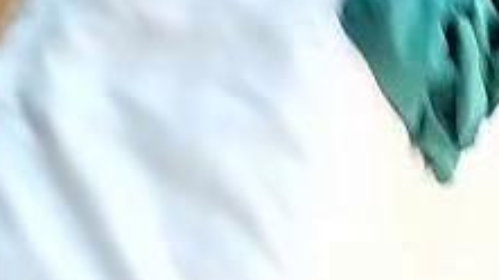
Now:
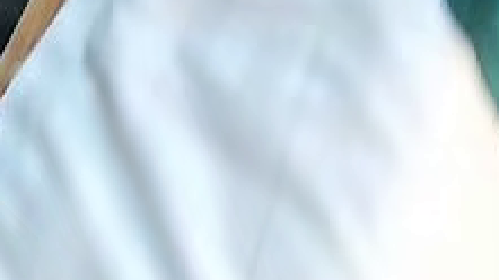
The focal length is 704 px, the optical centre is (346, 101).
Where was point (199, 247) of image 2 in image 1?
[147, 264]
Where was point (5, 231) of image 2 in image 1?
out of view
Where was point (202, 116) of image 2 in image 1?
[137, 144]
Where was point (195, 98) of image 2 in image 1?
[129, 129]
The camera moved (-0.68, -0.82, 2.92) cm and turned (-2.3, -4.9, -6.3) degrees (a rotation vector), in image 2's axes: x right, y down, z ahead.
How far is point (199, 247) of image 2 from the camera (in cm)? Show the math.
In image 1: (147, 264)
Lens distortion: small
Corrected for the turn = (147, 264) rotated by (2.3, 4.9, 6.3) degrees = (197, 213)
Shift in y = 213 − 247 = -34 px
Pixels from centre = 213 − 101 = 112 px
Depth = (focal length × move down − pixels from centre × move ahead) ÷ shift = (704 × (-0.82) − 112 × 2.92) ÷ (-34) = (-577.28 − 327.04) ÷ (-34) = -904.32 ÷ (-34) = 26.6 cm
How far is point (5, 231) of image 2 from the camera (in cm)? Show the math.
In image 1: out of view, so can't triangulate
Depth by eye ≈ 27.9 cm
